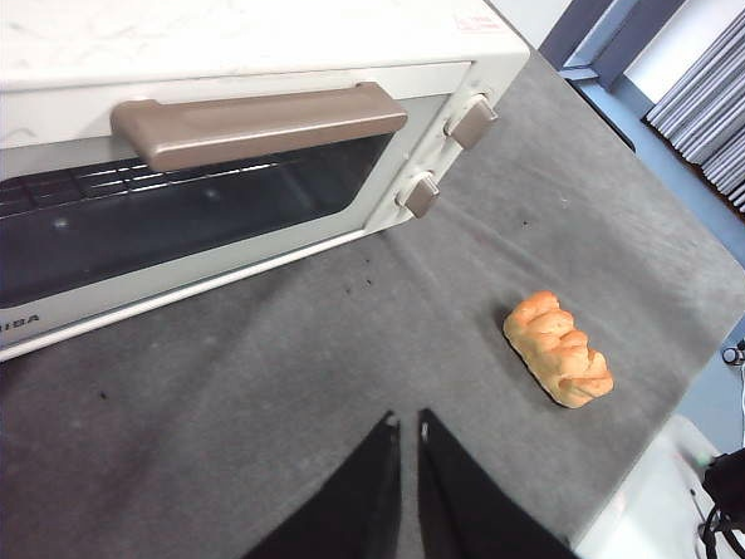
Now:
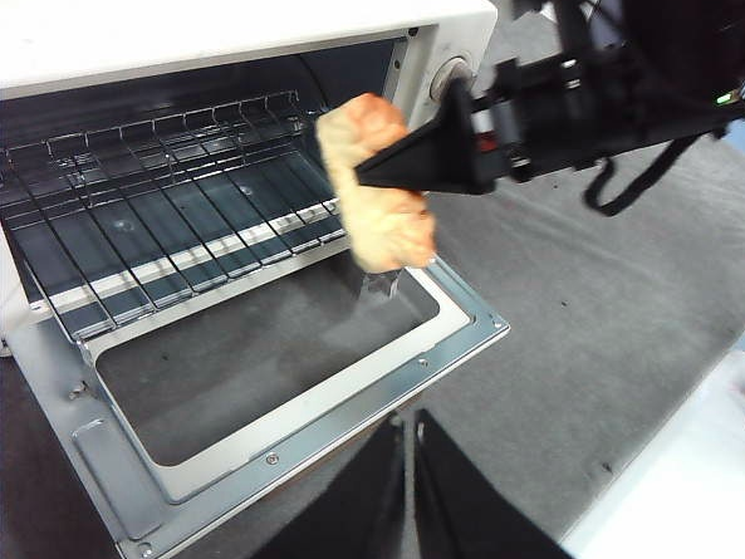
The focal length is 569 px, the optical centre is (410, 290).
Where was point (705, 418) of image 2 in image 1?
[651, 487]
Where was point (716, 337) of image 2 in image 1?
[661, 400]
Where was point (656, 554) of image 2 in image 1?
out of view
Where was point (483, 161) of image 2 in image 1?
moved
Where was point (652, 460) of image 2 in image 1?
[605, 532]
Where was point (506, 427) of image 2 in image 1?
hidden
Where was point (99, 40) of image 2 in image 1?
[107, 37]
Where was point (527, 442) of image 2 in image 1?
hidden
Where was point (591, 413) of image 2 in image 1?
[551, 479]
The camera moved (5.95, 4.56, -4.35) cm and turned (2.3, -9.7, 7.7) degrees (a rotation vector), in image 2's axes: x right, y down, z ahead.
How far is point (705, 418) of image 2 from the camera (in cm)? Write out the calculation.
Match in image 1: (651, 487)
Lens distortion: small
Without the rotation = (651, 487) rotated by (-2.3, 9.7, -7.7) degrees = (809, 489)
Shift in x = 809 − 705 = 104 px
Pixels from centre = 809 − 410 = 399 px
Depth = (focal length × move right − pixels from centre × move ahead) / shift = (569 × 5.95 − 399 × (-4.35)) / 104 = (3385.55 − (-1735.65)) / 104 = 5121.2 / 104 = 49.2 cm
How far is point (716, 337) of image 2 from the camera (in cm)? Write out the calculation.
Match in image 1: (661, 400)
Lens distortion: small
Without the rotation = (661, 400) rotated by (-2.3, 9.7, -7.7) degrees = (805, 391)
Shift in x = 805 − 716 = 89 px
Pixels from centre = 805 − 410 = 395 px
Depth = (focal length × move right − pixels from centre × move ahead) / shift = (569 × 5.95 − 395 × (-4.35)) / 89 = (3385.55 − (-1718.25)) / 89 = 5103.8 / 89 = 57.3 cm
